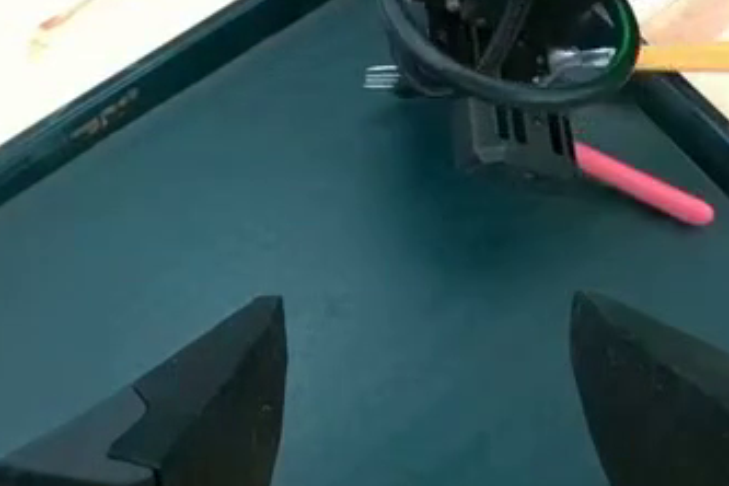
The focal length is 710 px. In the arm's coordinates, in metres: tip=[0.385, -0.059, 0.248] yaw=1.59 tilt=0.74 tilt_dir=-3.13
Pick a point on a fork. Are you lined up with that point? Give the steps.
Fork: at (651, 193)
Going straight down, the gripper lands at: (384, 440)
Gap right in the image: about 0.143 m
Gap up in the image: about 0.121 m
Image right, in the arm's axes = (cos(yaw), sin(yaw)) = (cos(1.59), sin(1.59)) = (-0.019, 1.000)
Image up, in the arm's axes = (-sin(yaw), cos(yaw)) = (-1.000, -0.019)
Move = gap right * image right + gap up * image up = 0.143 * (-0.019, 1.000) + 0.121 * (-1.000, -0.019) = (-0.124, 0.141) m
Goal = tip + move = (0.385, -0.059) + (-0.124, 0.141) = (0.261, 0.082) m
Length of the move = sqrt((-0.124)^2 + 0.141^2) = 0.188 m
Lined up (within 0.02 m)? 0.188 >= 0.02, so no
